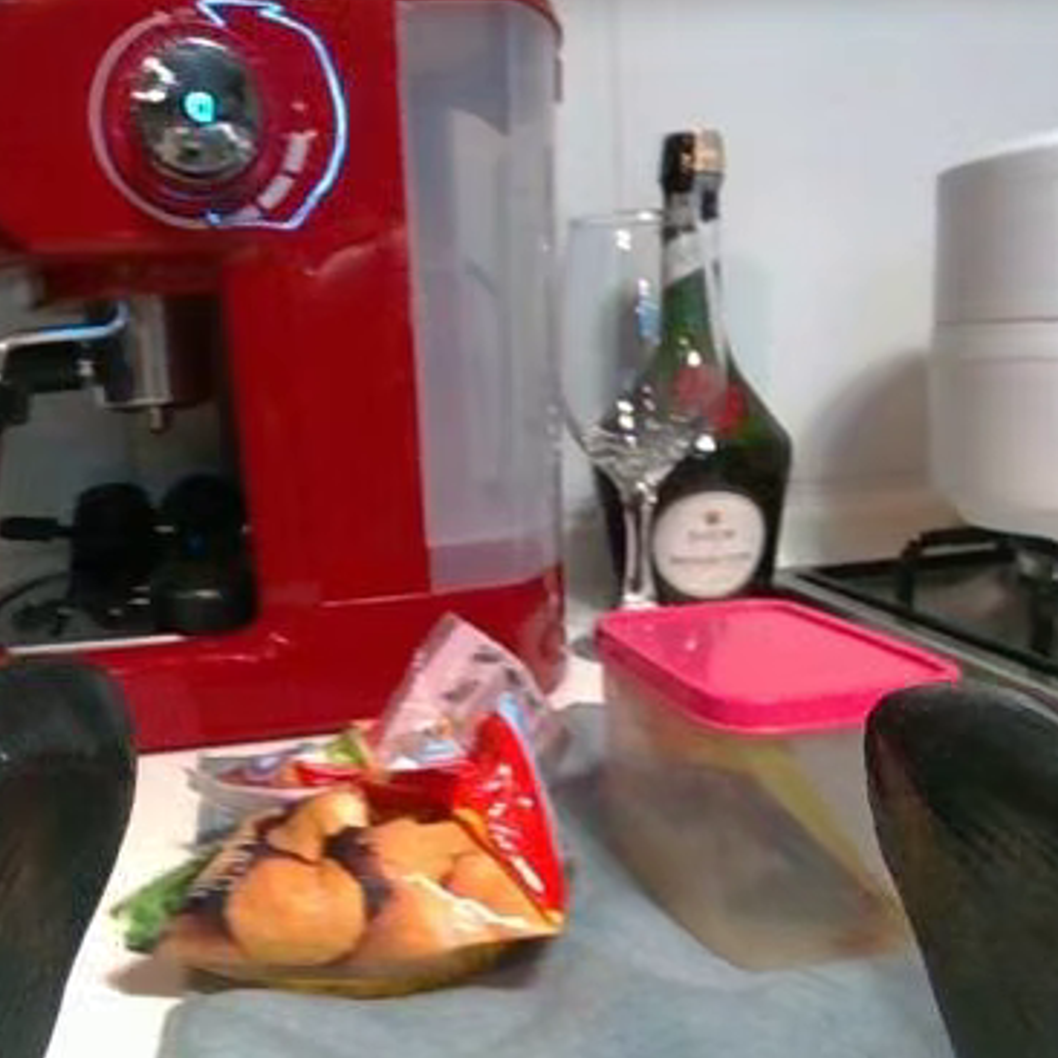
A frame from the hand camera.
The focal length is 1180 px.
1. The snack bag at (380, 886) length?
Approximately 8.6 cm
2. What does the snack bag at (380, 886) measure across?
Approximately 4.9 cm
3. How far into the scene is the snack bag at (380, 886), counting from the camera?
Approximately 25.2 cm
